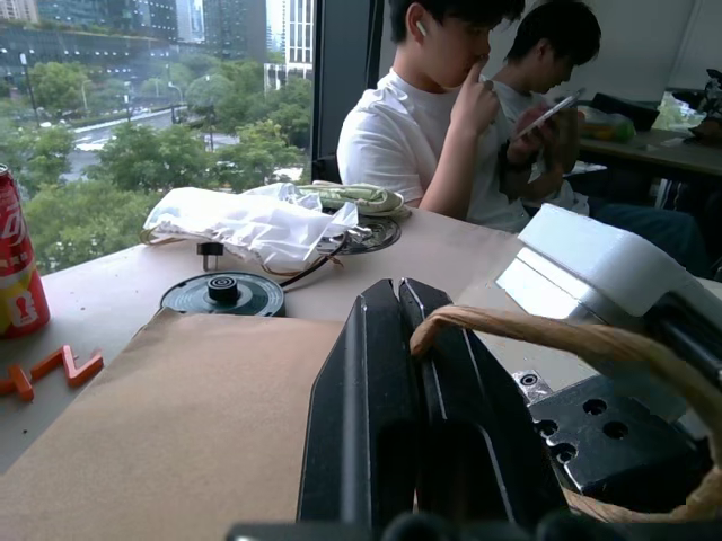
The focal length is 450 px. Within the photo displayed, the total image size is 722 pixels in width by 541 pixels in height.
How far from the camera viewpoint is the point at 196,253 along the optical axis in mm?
533

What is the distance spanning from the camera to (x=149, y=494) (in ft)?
0.766

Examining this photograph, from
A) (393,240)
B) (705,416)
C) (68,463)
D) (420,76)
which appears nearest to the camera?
(705,416)

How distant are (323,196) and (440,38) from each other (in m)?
0.410

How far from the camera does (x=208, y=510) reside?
228mm

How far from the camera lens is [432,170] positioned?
87.5cm

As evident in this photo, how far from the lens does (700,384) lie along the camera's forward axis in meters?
0.065

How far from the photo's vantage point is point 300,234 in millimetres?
531

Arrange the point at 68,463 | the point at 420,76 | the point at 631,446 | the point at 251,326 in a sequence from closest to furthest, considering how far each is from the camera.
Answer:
the point at 631,446
the point at 68,463
the point at 251,326
the point at 420,76

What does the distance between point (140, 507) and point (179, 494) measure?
0.063 ft

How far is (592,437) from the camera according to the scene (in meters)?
0.144

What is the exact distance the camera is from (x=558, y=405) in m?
0.160

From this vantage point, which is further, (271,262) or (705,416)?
(271,262)

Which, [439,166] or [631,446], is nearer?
[631,446]

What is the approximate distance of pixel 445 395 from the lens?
0.200 ft

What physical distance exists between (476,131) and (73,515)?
2.615 ft

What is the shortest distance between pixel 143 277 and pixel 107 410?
0.226 m

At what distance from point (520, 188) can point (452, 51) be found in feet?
1.015

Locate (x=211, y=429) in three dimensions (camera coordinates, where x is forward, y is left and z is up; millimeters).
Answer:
(274, 93, -96)

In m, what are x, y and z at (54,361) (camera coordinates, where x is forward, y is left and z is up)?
(0.347, 0.243, -0.068)

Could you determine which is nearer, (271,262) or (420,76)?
(271,262)

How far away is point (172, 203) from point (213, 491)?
1.462ft

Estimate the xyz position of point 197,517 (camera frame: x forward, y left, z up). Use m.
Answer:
(0.224, 0.084, -0.123)
